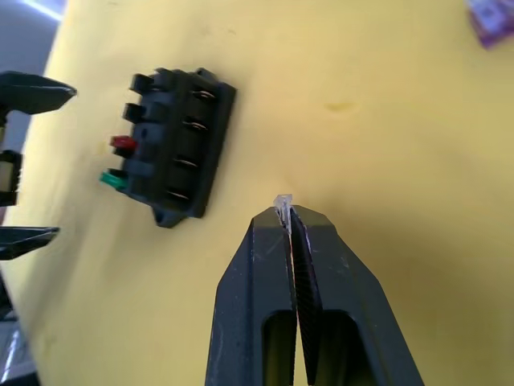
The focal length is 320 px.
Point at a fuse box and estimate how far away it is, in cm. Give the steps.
Position in the image: (177, 145)
Endpoints: (150, 206), (186, 73)
Span in pixels = √((186 − 150)² + (206 − 73)²) = 138 px
Real span ≈ 6.3 cm
Depth = focal length × real span / span in pixels = 320 × 6.3 / 138 = 14.6 cm
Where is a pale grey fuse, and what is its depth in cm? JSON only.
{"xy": [283, 203], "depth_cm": 10.6}
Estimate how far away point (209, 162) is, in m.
0.150
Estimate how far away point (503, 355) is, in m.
0.068
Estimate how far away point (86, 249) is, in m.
0.235
